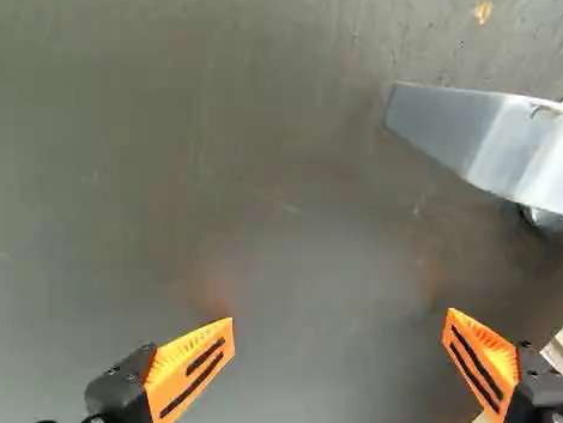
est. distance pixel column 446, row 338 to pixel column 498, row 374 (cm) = 5.0
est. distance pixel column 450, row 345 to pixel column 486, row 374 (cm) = 4.1
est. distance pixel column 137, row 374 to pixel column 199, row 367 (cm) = 3.5
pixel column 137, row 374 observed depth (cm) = 12.1
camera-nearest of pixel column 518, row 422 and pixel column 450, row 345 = pixel column 518, row 422
